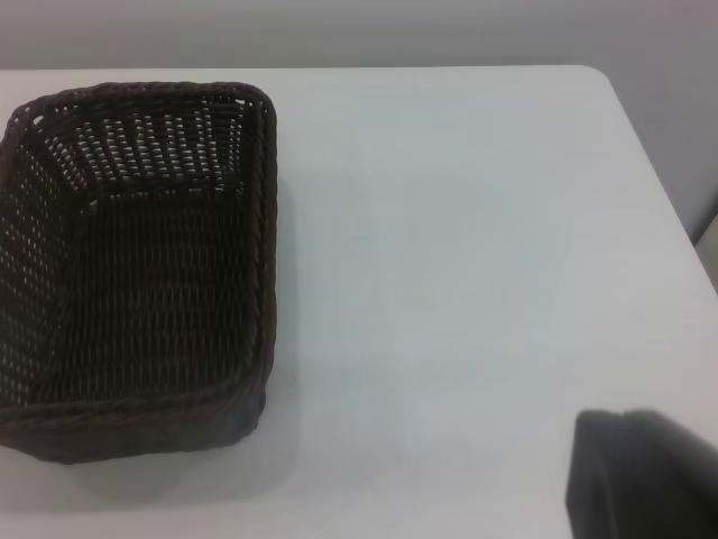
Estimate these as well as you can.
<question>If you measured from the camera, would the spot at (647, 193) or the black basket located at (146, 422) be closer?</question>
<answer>black basket located at (146, 422)</answer>
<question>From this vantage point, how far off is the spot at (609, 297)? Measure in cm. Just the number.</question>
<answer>50.5</answer>
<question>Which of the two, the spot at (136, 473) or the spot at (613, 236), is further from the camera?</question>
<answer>spot at (613, 236)</answer>
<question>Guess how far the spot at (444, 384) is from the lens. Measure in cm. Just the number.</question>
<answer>46.2</answer>
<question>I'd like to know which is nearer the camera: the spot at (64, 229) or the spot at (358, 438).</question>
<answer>spot at (358, 438)</answer>
